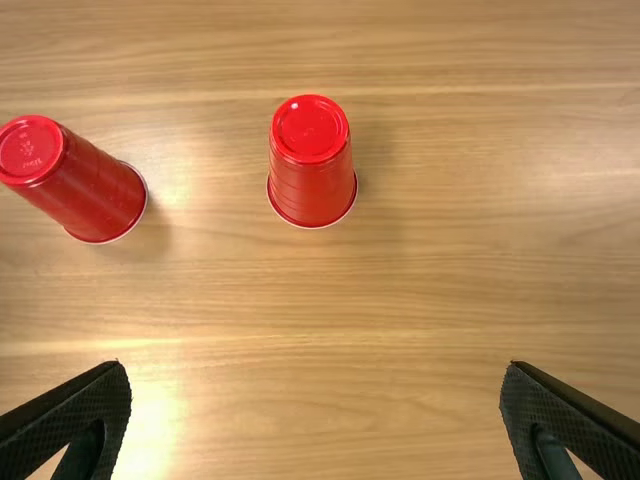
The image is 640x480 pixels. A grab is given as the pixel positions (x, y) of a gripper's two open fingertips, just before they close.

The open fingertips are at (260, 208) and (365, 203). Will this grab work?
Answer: No

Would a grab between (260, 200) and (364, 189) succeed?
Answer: No

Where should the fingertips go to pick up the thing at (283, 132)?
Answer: [[260, 161], [361, 156]]

